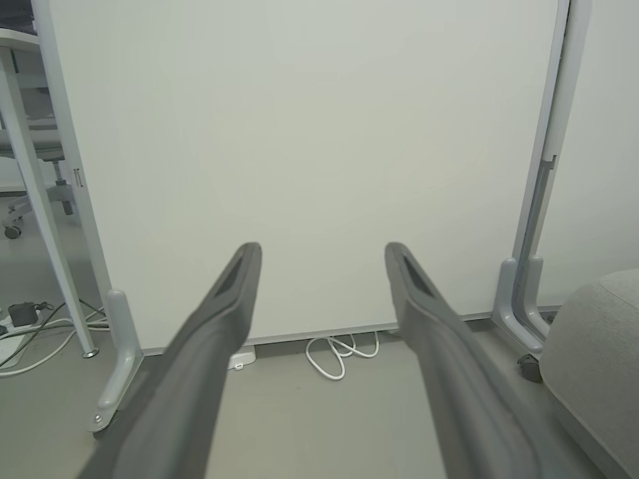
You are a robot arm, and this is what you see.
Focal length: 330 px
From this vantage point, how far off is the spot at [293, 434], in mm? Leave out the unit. 673
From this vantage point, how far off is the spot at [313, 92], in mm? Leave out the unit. 638
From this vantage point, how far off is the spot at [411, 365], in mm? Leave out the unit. 833
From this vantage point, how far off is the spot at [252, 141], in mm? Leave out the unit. 661
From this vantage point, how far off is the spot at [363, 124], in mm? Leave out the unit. 671
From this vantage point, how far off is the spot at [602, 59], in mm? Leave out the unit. 667
